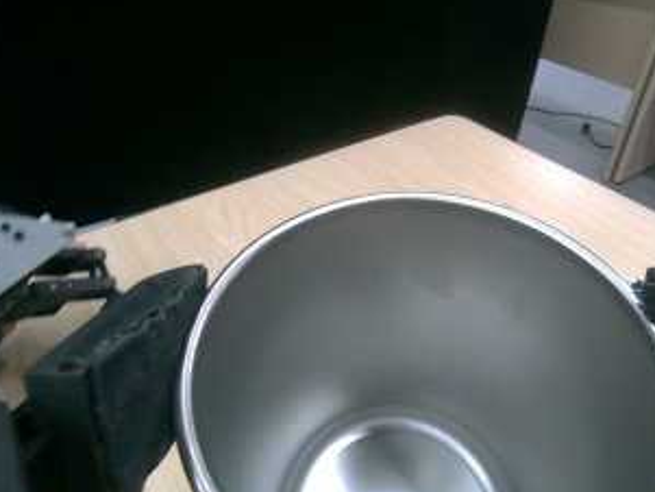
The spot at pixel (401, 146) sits 56.9 cm from the camera.
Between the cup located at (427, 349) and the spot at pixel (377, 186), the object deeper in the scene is the spot at pixel (377, 186).
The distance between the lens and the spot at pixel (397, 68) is 103.8 cm.
